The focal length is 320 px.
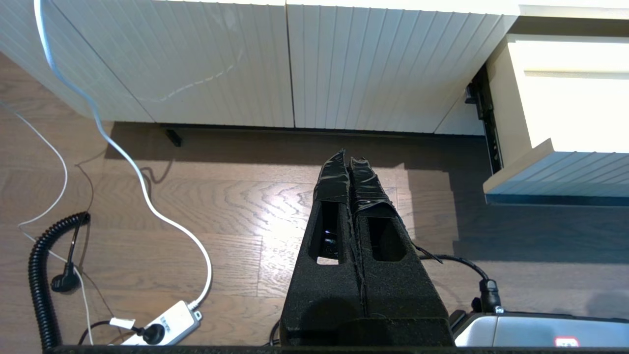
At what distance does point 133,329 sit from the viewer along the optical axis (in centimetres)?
64.1

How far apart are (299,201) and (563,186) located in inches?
20.01

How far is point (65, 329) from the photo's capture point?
680mm

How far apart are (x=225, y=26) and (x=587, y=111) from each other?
1.877 feet

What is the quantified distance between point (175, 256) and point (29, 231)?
370 mm

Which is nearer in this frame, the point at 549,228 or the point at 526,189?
the point at 526,189

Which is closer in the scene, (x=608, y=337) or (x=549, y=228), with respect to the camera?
(x=608, y=337)

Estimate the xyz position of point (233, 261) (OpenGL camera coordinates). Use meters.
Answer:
(-0.185, -0.181, -0.722)

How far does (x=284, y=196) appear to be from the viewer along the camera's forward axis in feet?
2.546

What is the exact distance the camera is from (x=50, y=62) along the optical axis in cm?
43.5

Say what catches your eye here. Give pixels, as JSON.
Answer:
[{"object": "coiled black cord", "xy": [42, 275]}]

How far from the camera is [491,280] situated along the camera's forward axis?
504 millimetres

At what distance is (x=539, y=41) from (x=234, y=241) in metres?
0.679

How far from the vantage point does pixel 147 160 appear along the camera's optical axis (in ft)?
2.635

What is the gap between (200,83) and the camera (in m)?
0.559

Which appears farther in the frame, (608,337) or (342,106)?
(342,106)

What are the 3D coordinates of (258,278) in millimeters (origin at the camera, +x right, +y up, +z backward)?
(-126, -214, -710)

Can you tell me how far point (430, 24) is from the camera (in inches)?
16.72
